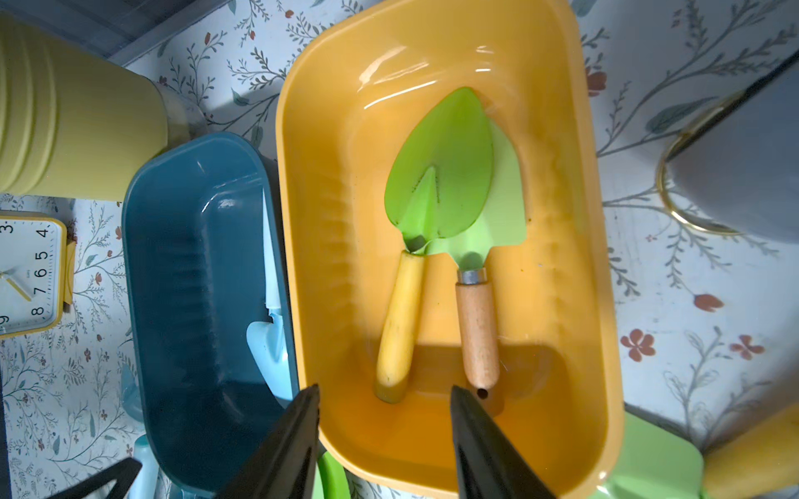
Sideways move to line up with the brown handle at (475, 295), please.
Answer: right by 53 mm
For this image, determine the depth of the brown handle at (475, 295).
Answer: 173 mm
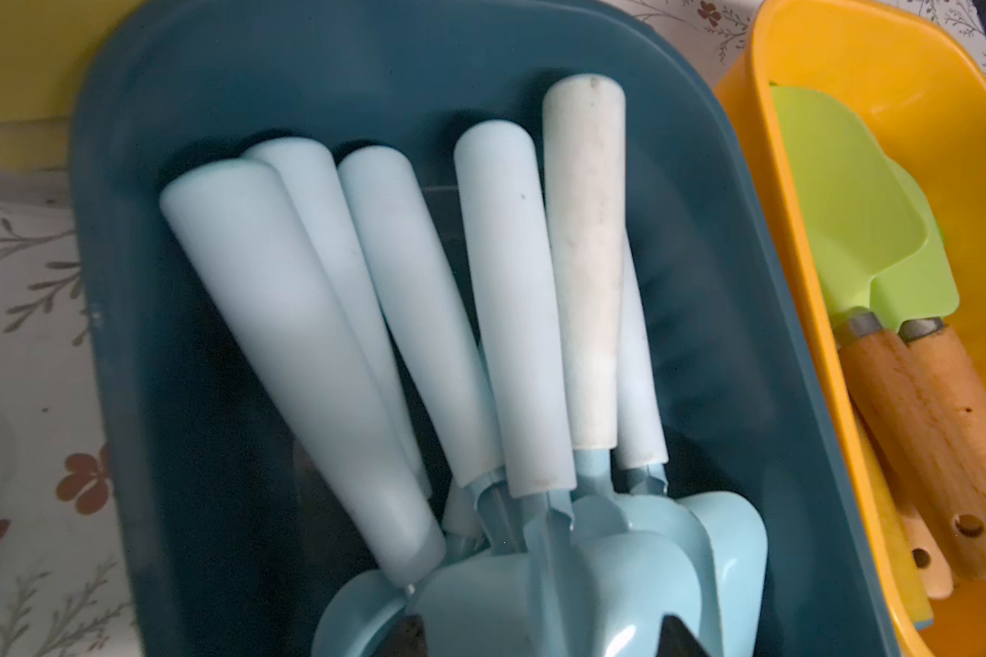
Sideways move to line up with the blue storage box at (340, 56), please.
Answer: left by 49 mm
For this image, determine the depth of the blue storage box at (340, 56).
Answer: 116 mm
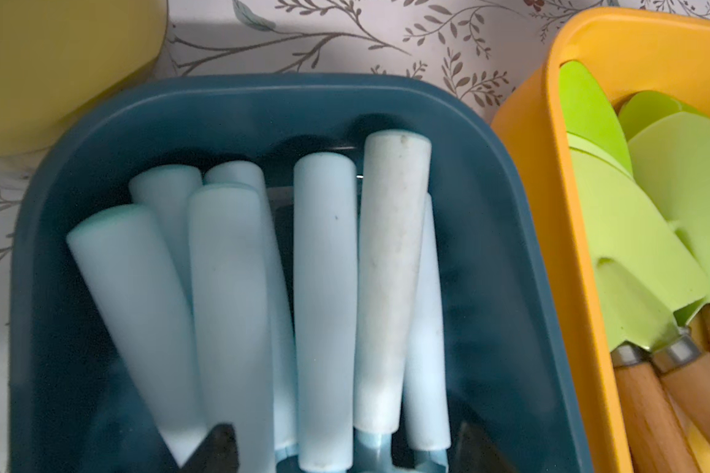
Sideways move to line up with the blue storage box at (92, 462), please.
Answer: left by 75 mm
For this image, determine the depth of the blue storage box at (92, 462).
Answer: 124 mm
